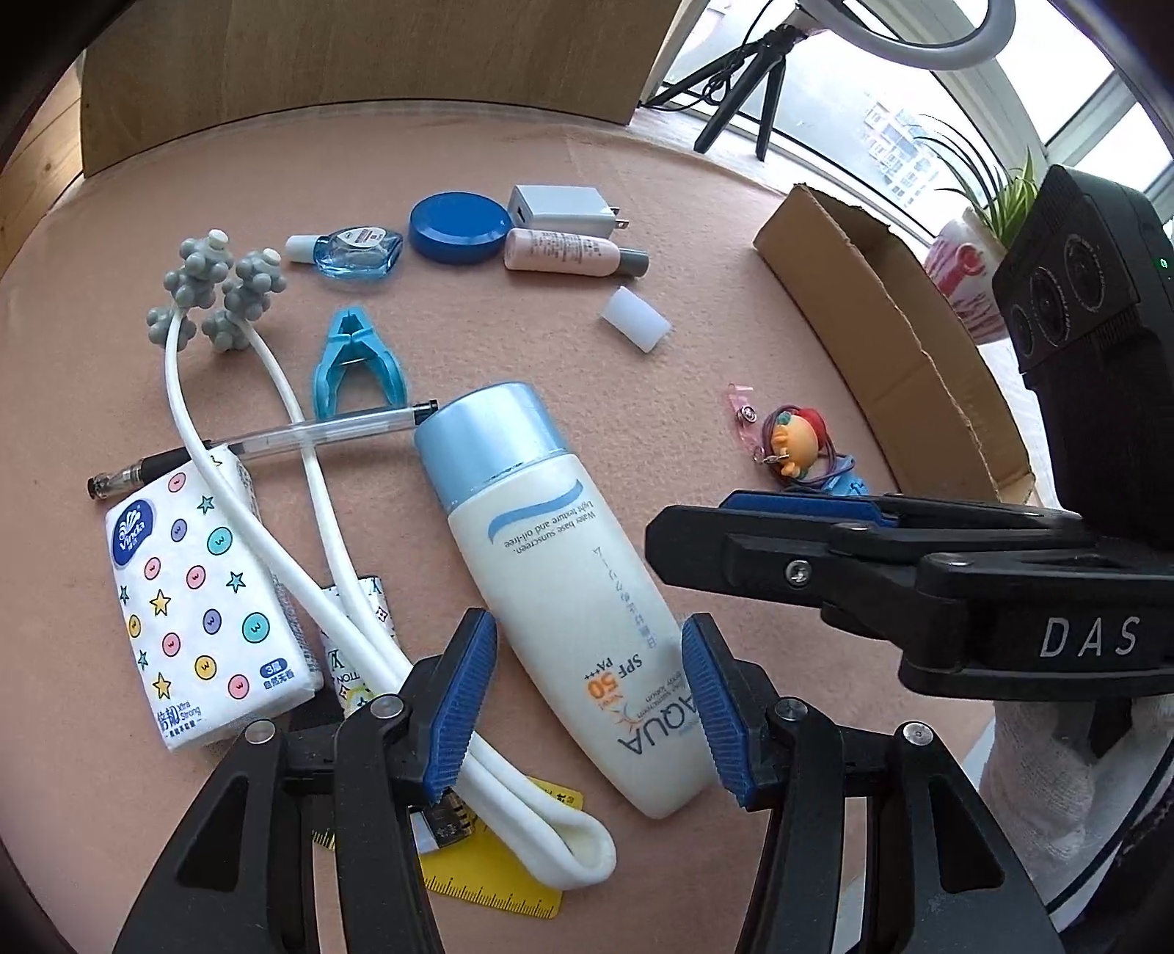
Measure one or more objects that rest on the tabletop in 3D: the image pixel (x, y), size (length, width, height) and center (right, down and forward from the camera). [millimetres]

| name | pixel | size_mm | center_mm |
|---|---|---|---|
| blue plastic clip | [351, 338] | [48, 31, 19] | [-80, -43, 141] |

